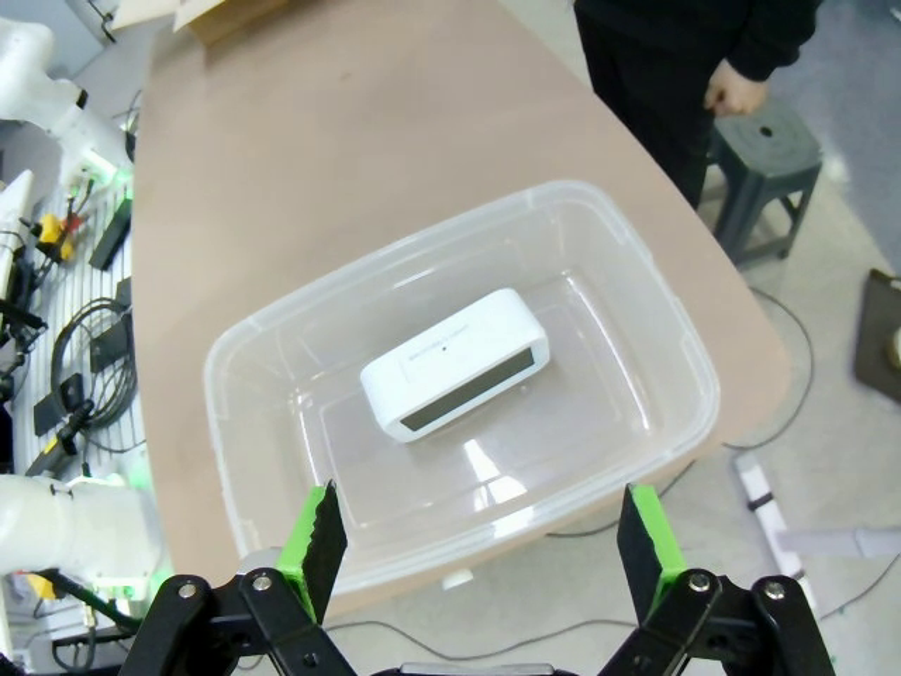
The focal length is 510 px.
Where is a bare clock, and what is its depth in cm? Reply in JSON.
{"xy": [454, 364], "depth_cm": 35.2}
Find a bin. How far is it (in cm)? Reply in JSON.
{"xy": [255, 366], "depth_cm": 39.8}
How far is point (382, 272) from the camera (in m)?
0.367
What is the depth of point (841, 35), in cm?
156.7
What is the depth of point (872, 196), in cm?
129.3
